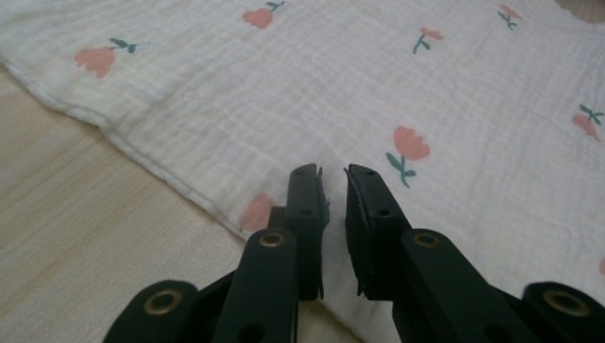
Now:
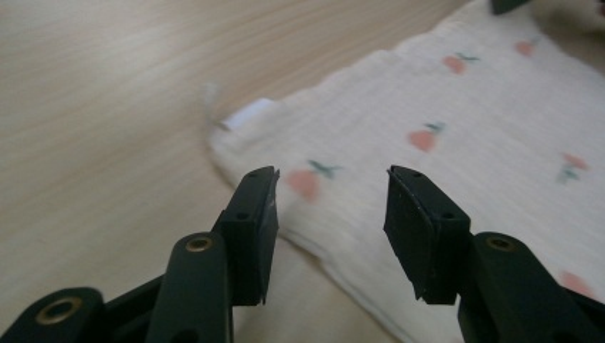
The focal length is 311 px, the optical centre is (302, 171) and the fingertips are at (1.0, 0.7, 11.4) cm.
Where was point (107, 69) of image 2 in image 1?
out of view
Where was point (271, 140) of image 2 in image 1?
[59, 17]
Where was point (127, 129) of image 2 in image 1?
out of view
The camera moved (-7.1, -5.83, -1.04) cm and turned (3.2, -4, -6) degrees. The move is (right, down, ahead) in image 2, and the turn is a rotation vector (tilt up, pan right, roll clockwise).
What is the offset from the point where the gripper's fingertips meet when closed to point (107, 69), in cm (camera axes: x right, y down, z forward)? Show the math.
Same point in image 1: out of view, so can't triangulate
Estimated depth ≈ 17.1 cm
Right of the camera ≈ -10.9 cm
Down from the camera ≈ -5.7 cm
From the fingertips = (right, down, depth) − fingertips = (-10.9, -5.7, 17.1) − (1.0, 0.7, 11.4) = (-11.9, -6.4, 5.7) cm
Would closing now pinch that exact spot? no
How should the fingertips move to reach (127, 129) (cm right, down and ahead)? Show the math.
Same point in image 1: out of view, so can't triangulate
Estimated depth ≈ 15.4 cm
Right of the camera = (x − centre x) × depth ÷ focal length = (127 − 302) × 15.4 ÷ 311 = -8.7 cm
Down from the camera = (y − centre y) × depth ÷ focal length = (129 − 171) × 15.4 ÷ 311 = -2.1 cm
From the fingertips = (right, down, depth) − fingertips = (-8.7, -2.1, 15.4) − (1.0, 0.7, 11.4) = (-9.7, -2.8, 4.0) cm
Would closing now pinch that exact spot? no
